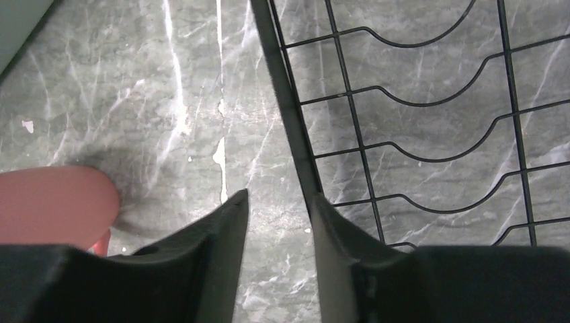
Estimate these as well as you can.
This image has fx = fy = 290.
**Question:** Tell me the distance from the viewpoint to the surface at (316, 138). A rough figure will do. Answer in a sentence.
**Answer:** The z-distance from the camera to the surface at (316, 138) is 21 cm.

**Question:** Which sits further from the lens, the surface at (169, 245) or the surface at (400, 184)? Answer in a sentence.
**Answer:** For the surface at (400, 184) versus the surface at (169, 245), the deeper object is the surface at (400, 184).

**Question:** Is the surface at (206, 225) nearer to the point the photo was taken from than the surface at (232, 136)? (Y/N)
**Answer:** Y

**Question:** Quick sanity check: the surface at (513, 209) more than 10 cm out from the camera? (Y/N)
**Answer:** Y

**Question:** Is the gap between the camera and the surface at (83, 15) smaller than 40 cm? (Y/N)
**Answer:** Y

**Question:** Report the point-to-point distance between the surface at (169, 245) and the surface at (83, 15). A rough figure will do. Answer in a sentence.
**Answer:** The direct distance between the surface at (169, 245) and the surface at (83, 15) works out to 23 cm.

